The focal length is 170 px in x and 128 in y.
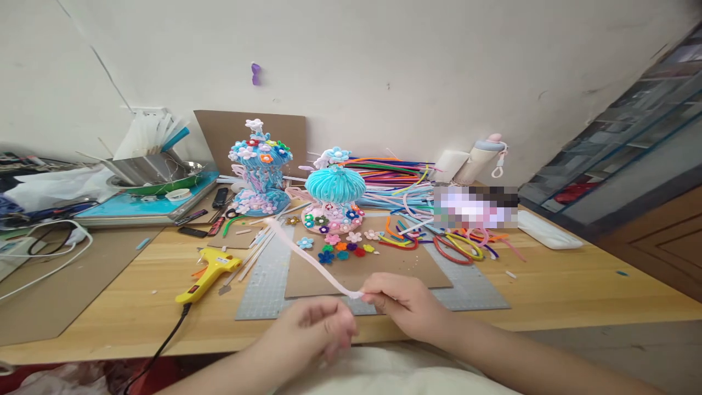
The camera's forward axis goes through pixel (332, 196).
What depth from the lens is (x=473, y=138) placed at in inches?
23.87

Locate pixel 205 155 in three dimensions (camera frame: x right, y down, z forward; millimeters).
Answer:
(-410, -178, 562)

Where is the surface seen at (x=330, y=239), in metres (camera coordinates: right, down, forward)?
(-0.005, 0.131, 0.405)

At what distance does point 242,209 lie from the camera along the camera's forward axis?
47.5cm

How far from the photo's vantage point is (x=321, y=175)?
0.30 metres

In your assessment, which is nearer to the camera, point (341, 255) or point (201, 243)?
point (341, 255)

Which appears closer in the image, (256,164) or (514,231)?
(256,164)

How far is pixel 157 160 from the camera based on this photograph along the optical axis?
0.47m

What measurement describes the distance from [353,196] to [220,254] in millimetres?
316

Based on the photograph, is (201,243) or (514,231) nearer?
(201,243)

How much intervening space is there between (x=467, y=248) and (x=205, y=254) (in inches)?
22.24

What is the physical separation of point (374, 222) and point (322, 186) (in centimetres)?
24.7

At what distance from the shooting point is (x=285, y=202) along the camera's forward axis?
1.721ft

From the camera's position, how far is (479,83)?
516 millimetres

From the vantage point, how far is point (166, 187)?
442 mm

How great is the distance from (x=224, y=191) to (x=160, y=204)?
0.504 feet

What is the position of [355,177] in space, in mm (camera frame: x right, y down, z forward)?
(41, -46, 309)

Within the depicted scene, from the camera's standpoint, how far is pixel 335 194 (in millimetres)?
284

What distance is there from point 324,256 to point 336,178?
0.712ft

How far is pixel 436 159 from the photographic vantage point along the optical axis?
0.65 m

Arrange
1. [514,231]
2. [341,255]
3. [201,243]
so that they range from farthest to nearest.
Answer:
1. [514,231]
2. [201,243]
3. [341,255]

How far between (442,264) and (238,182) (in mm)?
624

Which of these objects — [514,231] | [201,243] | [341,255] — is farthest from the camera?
[514,231]
